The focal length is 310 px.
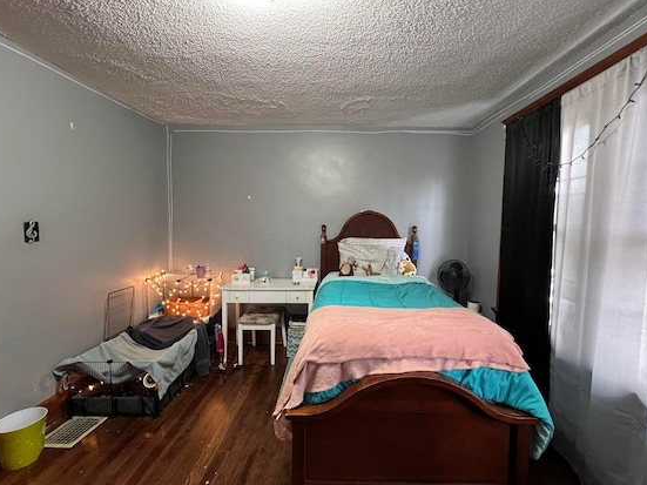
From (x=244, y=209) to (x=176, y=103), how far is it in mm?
1190

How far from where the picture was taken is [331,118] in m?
3.11

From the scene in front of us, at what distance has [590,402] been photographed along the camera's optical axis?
1.57m

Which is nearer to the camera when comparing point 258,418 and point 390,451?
point 390,451

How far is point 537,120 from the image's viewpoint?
6.81 feet

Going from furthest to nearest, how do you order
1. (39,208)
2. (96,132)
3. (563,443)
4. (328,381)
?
(96,132) > (39,208) > (563,443) > (328,381)

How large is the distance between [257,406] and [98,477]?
3.09 ft

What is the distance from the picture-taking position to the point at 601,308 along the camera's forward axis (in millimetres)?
1485

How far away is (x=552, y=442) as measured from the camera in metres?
1.87

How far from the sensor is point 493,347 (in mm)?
1379

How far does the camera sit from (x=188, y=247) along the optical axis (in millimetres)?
3591

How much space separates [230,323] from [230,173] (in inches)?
66.0

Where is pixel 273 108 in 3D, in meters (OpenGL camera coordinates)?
(-0.45, 1.22, -2.87)

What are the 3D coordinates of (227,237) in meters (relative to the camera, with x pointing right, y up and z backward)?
(-1.06, 0.05, -3.57)

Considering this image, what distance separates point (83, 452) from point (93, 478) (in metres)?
0.28

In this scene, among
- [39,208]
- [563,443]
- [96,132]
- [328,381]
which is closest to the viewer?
[328,381]

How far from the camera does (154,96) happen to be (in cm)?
266

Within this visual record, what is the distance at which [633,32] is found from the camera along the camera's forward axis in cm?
144

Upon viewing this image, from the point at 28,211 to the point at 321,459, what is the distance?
7.38 feet

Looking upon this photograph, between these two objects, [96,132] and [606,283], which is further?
[96,132]

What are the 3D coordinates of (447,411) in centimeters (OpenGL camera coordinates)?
(56, -76, -138)

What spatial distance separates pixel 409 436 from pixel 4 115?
9.14 feet

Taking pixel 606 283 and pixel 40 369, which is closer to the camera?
pixel 606 283
